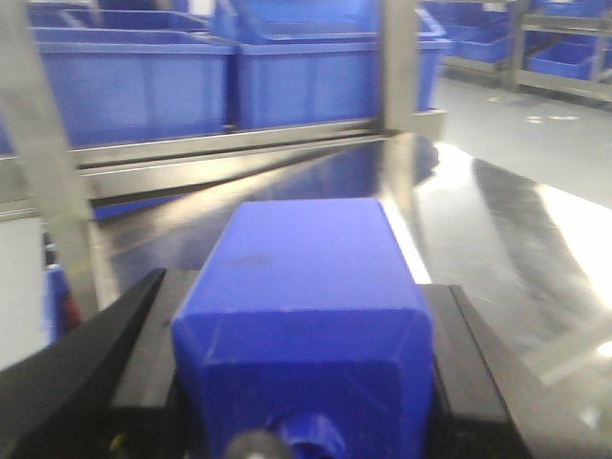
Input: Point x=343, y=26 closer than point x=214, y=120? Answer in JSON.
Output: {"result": false}
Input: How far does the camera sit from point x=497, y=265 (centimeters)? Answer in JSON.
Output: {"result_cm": 53.1}
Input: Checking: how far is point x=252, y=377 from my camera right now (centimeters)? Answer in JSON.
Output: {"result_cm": 7.5}
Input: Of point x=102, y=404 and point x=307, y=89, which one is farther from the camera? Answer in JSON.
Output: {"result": "point x=307, y=89"}
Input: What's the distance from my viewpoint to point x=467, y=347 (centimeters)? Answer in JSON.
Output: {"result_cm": 8.8}
